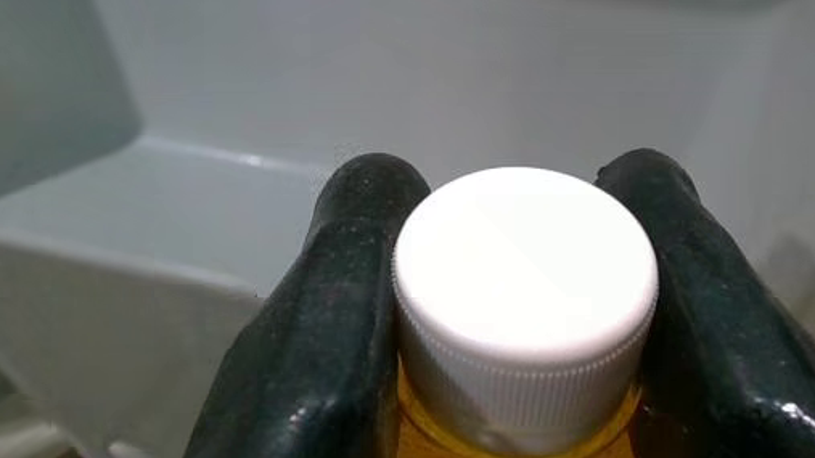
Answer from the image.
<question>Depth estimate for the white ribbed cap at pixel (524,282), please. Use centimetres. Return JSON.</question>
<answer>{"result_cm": 6.5}</answer>
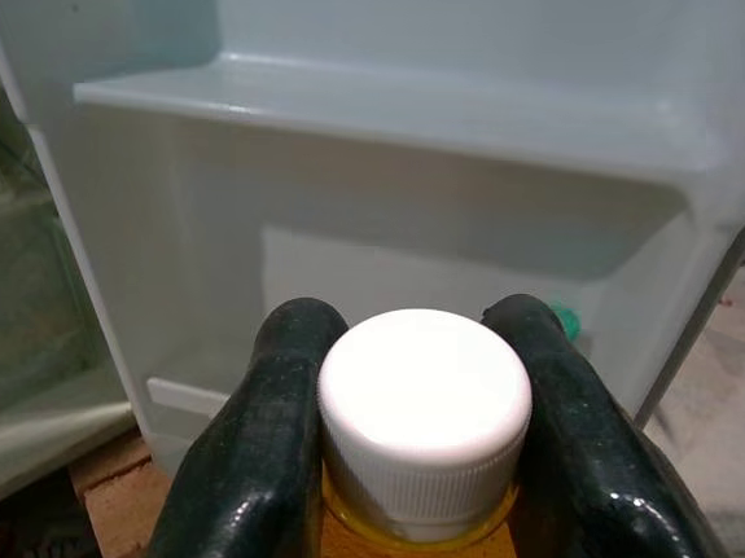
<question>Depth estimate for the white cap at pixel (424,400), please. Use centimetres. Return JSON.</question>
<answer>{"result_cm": 6.5}</answer>
